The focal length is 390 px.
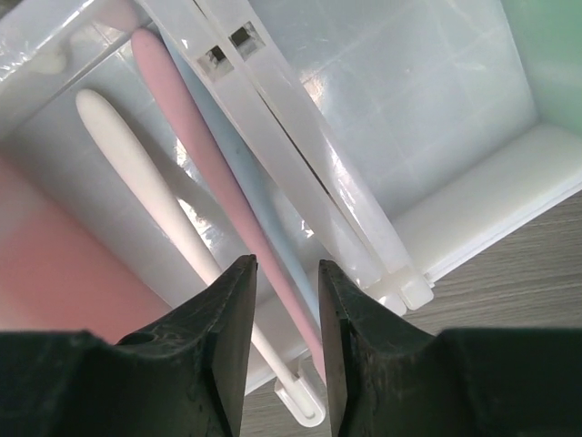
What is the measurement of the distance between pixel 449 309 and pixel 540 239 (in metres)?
0.070

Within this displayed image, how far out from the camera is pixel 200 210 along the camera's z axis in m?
0.197

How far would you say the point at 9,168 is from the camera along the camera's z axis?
17.0cm

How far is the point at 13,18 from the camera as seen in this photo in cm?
8.8

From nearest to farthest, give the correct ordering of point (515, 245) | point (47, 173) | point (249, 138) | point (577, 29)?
point (249, 138) → point (577, 29) → point (47, 173) → point (515, 245)

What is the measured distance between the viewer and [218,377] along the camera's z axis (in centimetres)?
7.6

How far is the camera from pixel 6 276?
0.448 feet

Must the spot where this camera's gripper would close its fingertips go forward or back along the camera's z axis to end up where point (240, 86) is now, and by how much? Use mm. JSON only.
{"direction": "back", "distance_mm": 49}

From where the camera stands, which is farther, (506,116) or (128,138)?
(506,116)

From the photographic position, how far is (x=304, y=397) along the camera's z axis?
18.8 centimetres

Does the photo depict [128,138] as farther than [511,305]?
No

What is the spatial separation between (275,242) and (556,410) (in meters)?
0.138

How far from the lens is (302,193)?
4.60 inches

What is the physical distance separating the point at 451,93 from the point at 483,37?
27 mm

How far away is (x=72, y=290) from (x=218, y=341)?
11.4 centimetres

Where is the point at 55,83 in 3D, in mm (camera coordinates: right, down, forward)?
(-94, -54, 156)

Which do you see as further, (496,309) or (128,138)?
(496,309)

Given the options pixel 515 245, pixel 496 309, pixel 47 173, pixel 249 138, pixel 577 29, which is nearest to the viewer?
pixel 249 138

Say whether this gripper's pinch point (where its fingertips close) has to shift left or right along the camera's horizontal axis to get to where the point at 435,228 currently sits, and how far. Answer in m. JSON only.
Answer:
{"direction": "right", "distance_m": 0.073}

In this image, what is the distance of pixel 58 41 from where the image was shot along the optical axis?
0.094m

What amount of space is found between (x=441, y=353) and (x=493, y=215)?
0.542 feet

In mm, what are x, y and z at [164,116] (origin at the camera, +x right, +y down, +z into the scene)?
(-56, -45, 174)

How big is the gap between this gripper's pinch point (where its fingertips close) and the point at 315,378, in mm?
73

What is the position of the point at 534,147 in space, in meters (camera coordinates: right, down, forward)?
(0.119, -0.035, 0.191)

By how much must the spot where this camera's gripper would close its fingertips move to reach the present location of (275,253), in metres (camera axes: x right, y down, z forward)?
(-0.004, -0.003, 0.017)

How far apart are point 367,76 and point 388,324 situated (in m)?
0.132

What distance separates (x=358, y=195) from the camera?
0.387 ft
